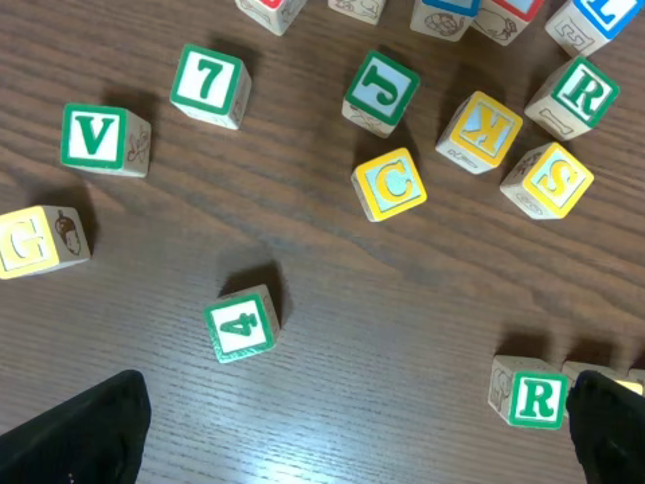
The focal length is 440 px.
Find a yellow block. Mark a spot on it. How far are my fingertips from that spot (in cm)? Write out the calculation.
Where the fingertips would meet: at (350, 397), depth: about 9.5 cm
Yellow block: at (386, 179), depth: about 22.2 cm
Ahead = object depth - fingertip depth = 22.2 - 9.5 = 12.7 cm
Right of the fingertips: about 1.7 cm
Down from the fingertips: about -6.6 cm
Total distance = sqrt(ahead^2 + right^2 + down^2) = sqrt(12.7^2 + 1.7^2 + (-6.6)^2) = 14.4 cm
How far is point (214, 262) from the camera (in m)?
0.247
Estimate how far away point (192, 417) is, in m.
0.249
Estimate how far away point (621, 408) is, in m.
0.078
